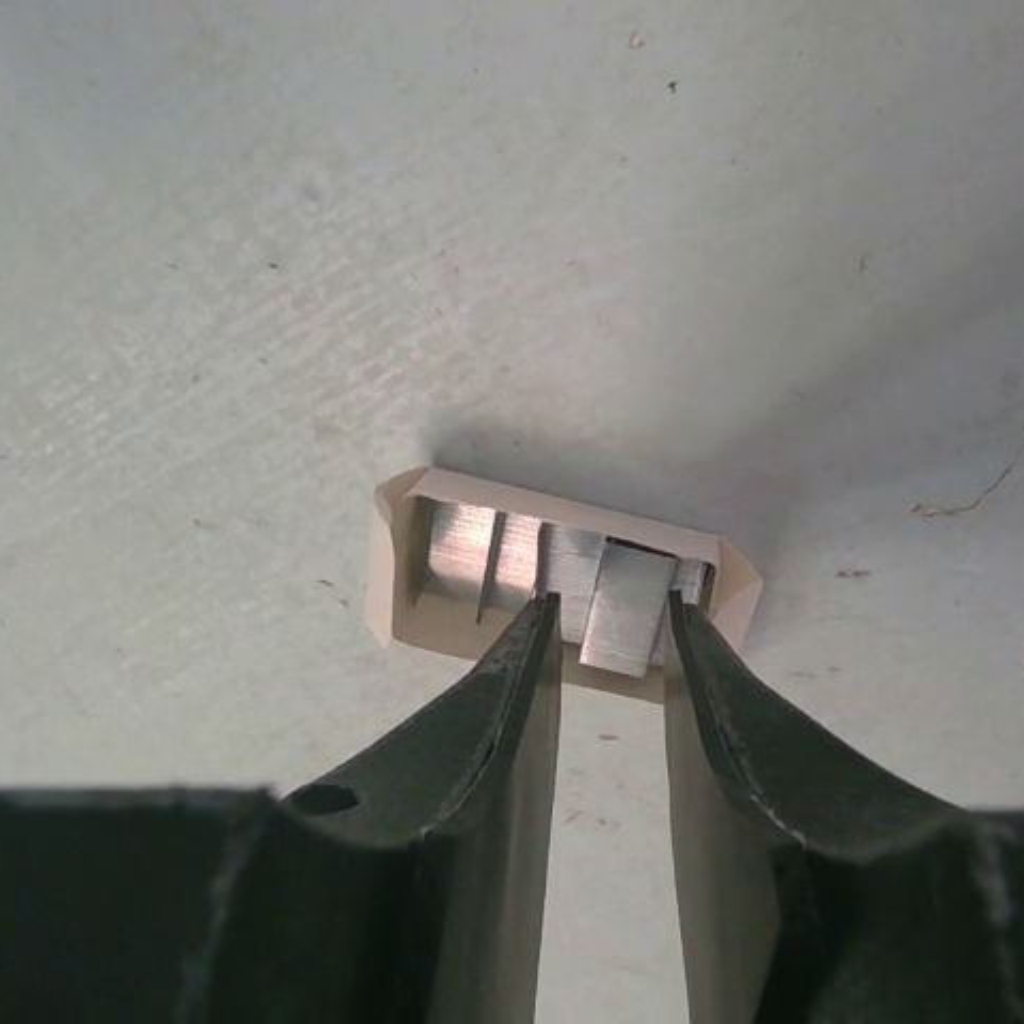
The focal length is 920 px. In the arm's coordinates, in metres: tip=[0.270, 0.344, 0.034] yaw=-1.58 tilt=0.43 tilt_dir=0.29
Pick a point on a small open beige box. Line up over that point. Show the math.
Small open beige box: at (395, 566)
Spot straight below the gripper: (620, 575)
Gap right in the picture: about -0.038 m
Gap up in the picture: about 0.004 m
Picture right, in the arm's axes = (cos(yaw), sin(yaw)) = (cos(-1.58), sin(-1.58)) = (-0.009, -1.000)
Picture up, in the arm's axes = (-sin(yaw), cos(yaw)) = (1.000, -0.009)
Move = gap right * picture right + gap up * picture up = -0.038 * (-0.009, -1.000) + 0.004 * (1.000, -0.009) = (0.004, 0.038) m
Goal = tip + move = (0.270, 0.344) + (0.004, 0.038) = (0.274, 0.382) m
Distance to move = sqrt(0.004^2 + 0.038^2) = 0.038 m
Already lined up (within 0.02 m)? 0.038 >= 0.02, so no
